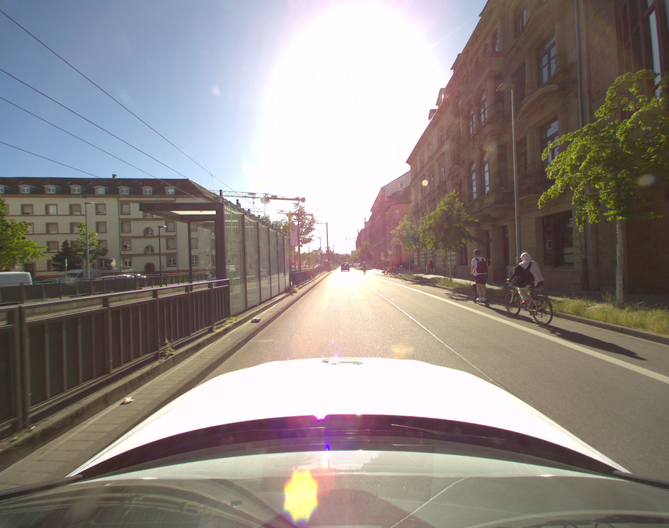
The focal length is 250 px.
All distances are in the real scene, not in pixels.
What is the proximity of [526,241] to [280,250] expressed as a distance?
42.7ft

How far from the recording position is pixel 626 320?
18.6 feet

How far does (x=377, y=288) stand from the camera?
1547 centimetres

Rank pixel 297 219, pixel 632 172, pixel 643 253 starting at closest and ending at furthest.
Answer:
pixel 632 172 → pixel 643 253 → pixel 297 219

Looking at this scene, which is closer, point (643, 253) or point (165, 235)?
point (643, 253)

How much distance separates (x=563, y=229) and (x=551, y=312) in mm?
8284

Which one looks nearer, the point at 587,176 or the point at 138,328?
the point at 138,328

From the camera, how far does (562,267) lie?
1164 cm

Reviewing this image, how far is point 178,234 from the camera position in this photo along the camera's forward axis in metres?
45.6

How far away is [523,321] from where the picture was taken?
6.46 metres

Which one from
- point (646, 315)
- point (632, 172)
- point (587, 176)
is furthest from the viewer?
point (587, 176)

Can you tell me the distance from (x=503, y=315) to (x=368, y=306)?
406 centimetres

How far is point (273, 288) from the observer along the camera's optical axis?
384 inches

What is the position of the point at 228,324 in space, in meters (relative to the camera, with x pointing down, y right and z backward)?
(1.30, -2.34, -5.28)

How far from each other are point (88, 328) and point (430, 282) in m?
18.2

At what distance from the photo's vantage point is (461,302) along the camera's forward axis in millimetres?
9632

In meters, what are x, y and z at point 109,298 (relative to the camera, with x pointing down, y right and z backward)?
(0.38, -2.48, -2.69)

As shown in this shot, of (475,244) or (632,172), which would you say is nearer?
(632,172)

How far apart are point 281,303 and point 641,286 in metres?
13.0

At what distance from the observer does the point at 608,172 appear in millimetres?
6312

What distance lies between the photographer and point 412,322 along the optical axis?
647 cm

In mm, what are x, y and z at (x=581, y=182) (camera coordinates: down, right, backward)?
(-2370, 7232, -7483)

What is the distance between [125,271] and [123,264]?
1.36 meters
